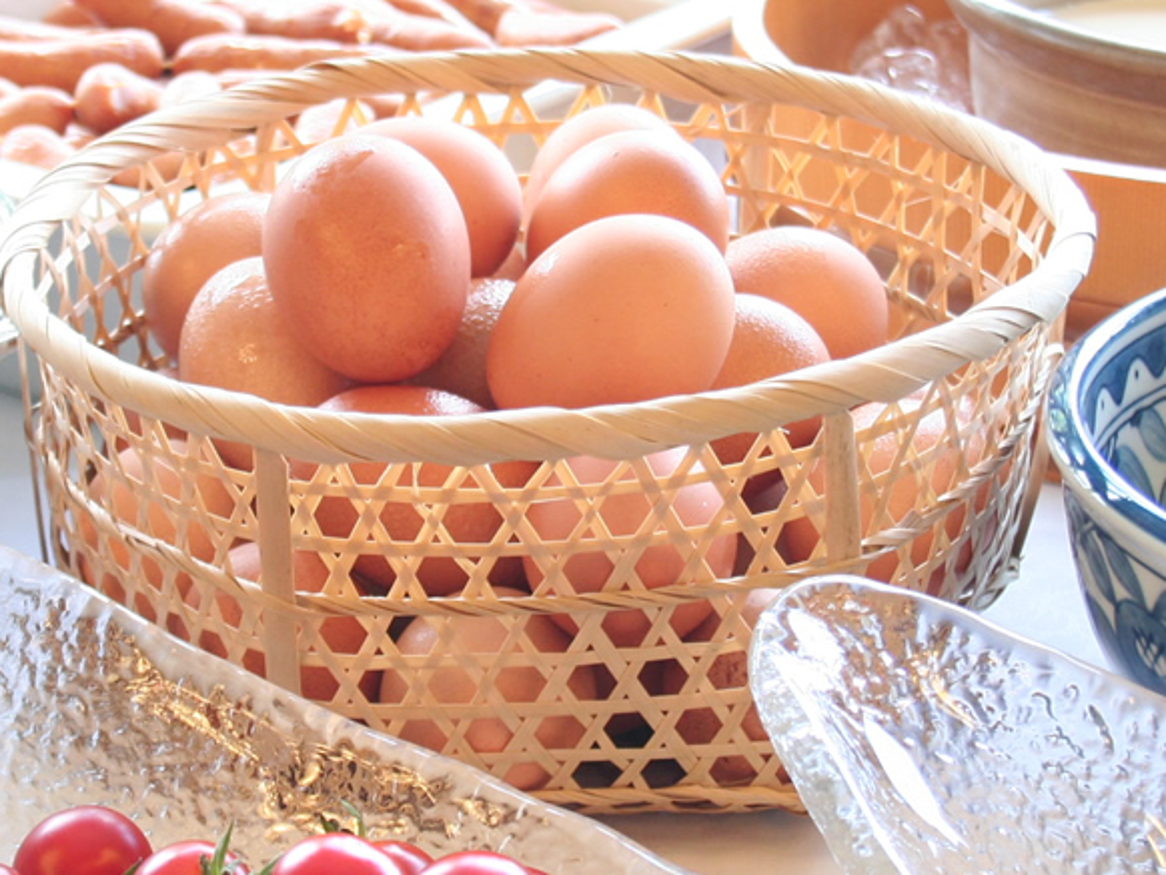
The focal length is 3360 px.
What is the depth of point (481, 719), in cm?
76.7
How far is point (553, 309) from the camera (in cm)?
78.4
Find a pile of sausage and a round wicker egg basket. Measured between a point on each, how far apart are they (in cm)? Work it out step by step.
Pile of sausage: at (165, 41), depth ≈ 119.8 cm
Round wicker egg basket: at (555, 513), depth ≈ 75.7 cm
Gap in the image plane ≈ 18.3 cm
Depth gap = 119.8 - 75.7 = 44.1 cm
Straight-line distance = sqrt(gap in the image plane^2 + depth gap^2) = sqrt(18.3^2 + 44.1^2) = 47.7 cm
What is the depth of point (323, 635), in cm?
77.4
